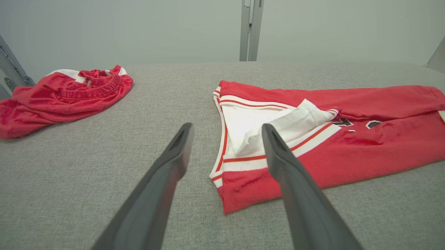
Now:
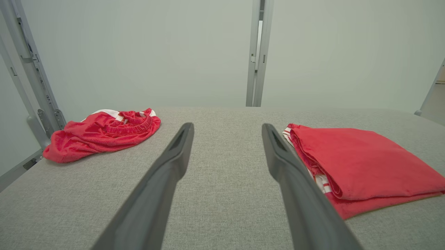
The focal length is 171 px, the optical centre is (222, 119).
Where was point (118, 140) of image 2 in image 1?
[76, 106]
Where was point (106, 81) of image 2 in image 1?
[73, 39]
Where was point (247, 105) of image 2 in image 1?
[240, 58]
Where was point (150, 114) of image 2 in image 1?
[119, 73]
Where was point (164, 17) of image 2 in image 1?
out of view
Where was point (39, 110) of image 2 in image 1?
[5, 79]
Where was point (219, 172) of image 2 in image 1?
[204, 140]
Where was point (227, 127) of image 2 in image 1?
[216, 85]
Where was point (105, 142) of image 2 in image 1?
[59, 110]
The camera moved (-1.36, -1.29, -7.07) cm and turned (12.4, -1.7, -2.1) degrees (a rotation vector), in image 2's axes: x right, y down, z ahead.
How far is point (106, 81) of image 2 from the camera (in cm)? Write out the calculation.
Match in image 1: (73, 39)
Lens distortion: too large to triangulate
Depth: about 82.0 cm
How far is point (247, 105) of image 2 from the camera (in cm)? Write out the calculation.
Match in image 1: (240, 58)
Lens distortion: small
Corrected for the turn = (240, 58) rotated by (-12.4, 1.7, 2.1) degrees = (246, 98)
Disparity in y = 98 - 105 = -7 px, too small to triangulate
Depth: about 89.4 cm
